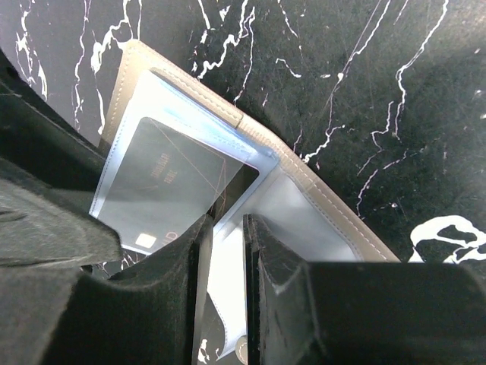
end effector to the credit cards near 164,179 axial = 0.9 cm
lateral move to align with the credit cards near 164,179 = left 2.9 cm
